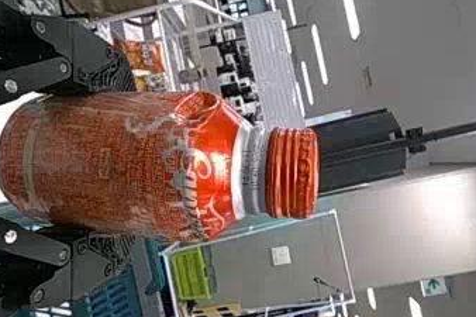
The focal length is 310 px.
Find the true width of the ribbed orange cap.
A: 11 mm
B: 42 mm
C: 22 mm
C: 22 mm
How far does the orange-red bottle lie from the point of view of this shot?
A: 123 mm
B: 62 mm
A: 123 mm
In three-dimensional space, how far apart are the orange-red bottle at <138, 164> and the ribbed orange cap at <292, 157>?
A: 28 mm
B: 42 mm
C: 63 mm
D: 96 mm
C: 63 mm
How long is the ribbed orange cap in reality?
A: 40 mm
B: 56 mm
A: 40 mm
How far from the camera would you say the ribbed orange cap is?
A: 235 mm
B: 130 mm
B: 130 mm
